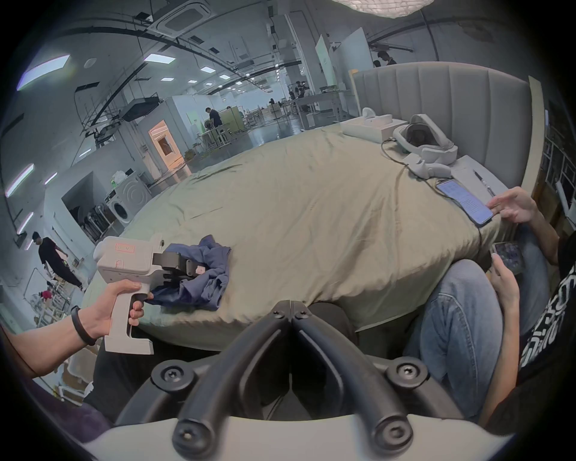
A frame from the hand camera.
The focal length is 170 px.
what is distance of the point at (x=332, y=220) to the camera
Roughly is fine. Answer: Roughly 344 mm.
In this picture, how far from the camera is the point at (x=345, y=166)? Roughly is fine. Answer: Roughly 503 mm.
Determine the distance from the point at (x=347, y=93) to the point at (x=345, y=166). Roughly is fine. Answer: Roughly 3936 mm.
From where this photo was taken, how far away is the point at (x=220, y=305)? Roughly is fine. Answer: Roughly 269 mm.
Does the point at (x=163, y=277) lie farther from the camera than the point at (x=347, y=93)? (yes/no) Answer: No.
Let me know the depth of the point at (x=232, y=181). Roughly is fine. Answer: Roughly 697 mm.
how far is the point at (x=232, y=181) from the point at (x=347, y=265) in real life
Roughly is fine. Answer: Roughly 614 mm.
